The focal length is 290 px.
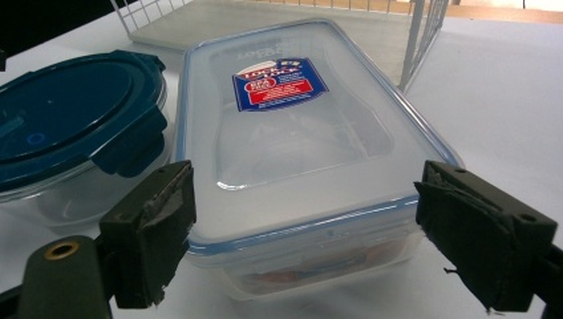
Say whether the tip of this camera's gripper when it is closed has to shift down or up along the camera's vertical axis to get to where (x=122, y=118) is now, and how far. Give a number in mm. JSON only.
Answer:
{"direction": "up", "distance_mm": 34}

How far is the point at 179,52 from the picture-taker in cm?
38.2

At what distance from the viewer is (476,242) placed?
0.07 meters

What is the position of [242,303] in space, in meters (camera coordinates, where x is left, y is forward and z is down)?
(0.021, 0.158, 0.079)

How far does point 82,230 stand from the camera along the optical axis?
20.6 centimetres

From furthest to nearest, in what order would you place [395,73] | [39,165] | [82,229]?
1. [395,73]
2. [82,229]
3. [39,165]

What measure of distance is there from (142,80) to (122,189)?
0.09m

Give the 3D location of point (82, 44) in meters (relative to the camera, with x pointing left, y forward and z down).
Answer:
(0.313, 0.453, -0.184)

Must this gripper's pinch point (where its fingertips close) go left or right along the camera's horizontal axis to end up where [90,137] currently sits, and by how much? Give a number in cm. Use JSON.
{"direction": "left", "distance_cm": 12.3}

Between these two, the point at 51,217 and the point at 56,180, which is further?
the point at 51,217

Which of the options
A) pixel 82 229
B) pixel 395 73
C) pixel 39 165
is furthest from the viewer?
pixel 395 73

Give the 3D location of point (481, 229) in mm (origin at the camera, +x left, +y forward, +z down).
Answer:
(-47, 67, 16)

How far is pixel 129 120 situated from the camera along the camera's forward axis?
178 millimetres

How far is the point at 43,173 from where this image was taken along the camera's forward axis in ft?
0.51

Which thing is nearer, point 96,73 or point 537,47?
point 96,73

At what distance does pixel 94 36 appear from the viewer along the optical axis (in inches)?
18.52

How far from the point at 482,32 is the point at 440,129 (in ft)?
0.57

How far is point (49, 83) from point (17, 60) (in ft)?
1.09

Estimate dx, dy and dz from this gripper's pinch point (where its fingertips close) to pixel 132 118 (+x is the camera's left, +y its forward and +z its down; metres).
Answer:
(0.101, 0.066, -0.034)

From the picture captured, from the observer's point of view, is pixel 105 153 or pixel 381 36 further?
pixel 381 36

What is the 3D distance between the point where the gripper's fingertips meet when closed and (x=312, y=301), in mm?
80

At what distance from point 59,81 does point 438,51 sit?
1.146 ft

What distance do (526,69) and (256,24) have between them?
0.30 metres

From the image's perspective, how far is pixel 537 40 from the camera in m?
0.29

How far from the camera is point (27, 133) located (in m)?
0.18

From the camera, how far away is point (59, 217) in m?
0.22

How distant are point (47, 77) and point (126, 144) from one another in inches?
4.41
